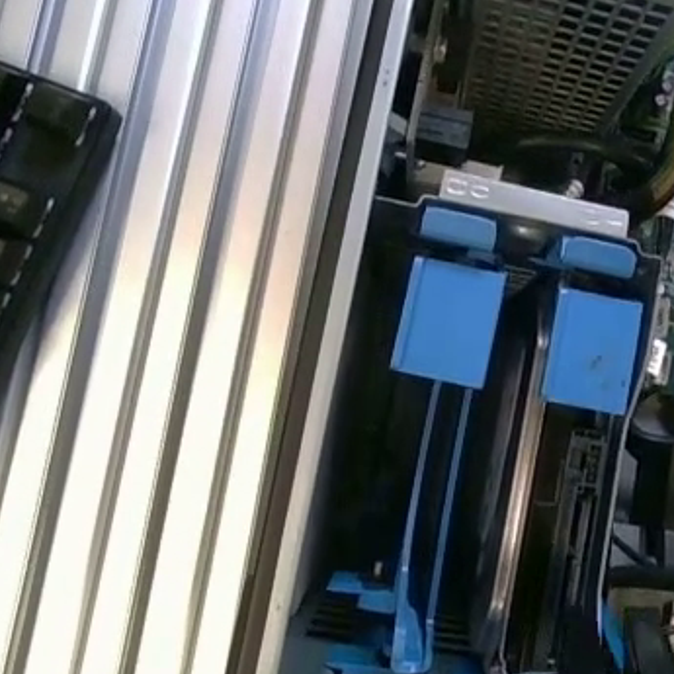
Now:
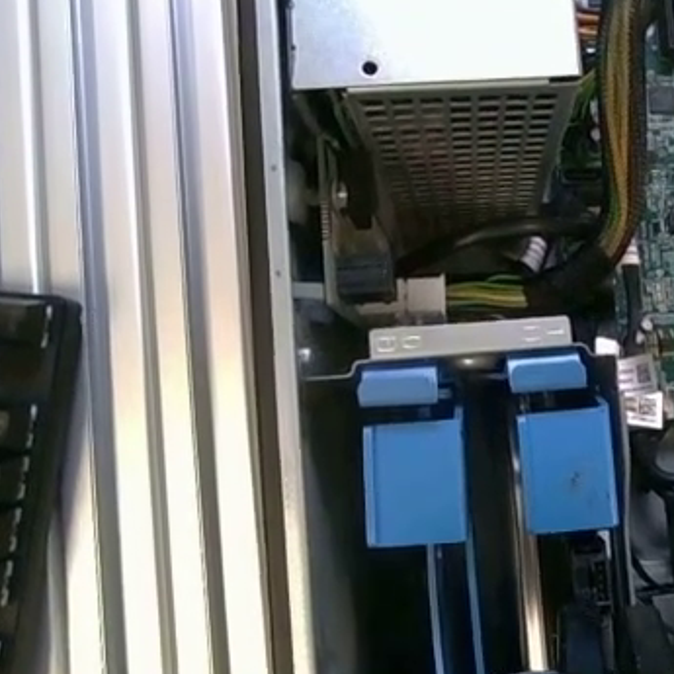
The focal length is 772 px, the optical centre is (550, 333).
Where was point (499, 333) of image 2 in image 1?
[562, 208]
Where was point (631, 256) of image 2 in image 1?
[671, 211]
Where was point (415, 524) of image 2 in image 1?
[436, 360]
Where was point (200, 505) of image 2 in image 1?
[182, 345]
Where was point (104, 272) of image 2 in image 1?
[153, 90]
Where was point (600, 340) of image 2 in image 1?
hidden
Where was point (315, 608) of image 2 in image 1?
[331, 402]
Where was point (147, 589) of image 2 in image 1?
[108, 411]
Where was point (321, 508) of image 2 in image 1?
[355, 319]
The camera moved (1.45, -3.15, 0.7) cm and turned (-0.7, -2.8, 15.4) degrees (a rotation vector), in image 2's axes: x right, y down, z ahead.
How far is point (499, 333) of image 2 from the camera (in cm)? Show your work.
Match in image 1: (562, 208)
Lens distortion: small
Without the rotation = (562, 208) rotated by (0.7, 2.8, -15.4) degrees = (564, 195)
Parallax in y = 195 − 333 = -138 px
Pixels from centre = 195 − 333 = -138 px
Depth = (focal length × move down − pixels from centre × move ahead) ÷ parallax = (772 × (-3.15) − (-138) × 0.7) ÷ (-138) = (-2431.8 − (-96.6)) ÷ (-138) = -2335.2 ÷ (-138) = 16.9 cm
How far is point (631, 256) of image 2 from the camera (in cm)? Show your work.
Match in image 1: (671, 211)
Lens distortion: small
Without the rotation = (671, 211) rotated by (0.7, 2.8, -15.4) degrees = (671, 167)
Parallax in y = 167 − 256 = -89 px
Pixels from centre = 167 − 333 = -166 px
Depth = (focal length × move down − pixels from centre × move ahead) ÷ parallax = (772 × (-3.15) − (-166) × 0.7) ÷ (-89) = (-2431.8 − (-116.2)) ÷ (-89) = -2315.6 ÷ (-89) = 26.0 cm
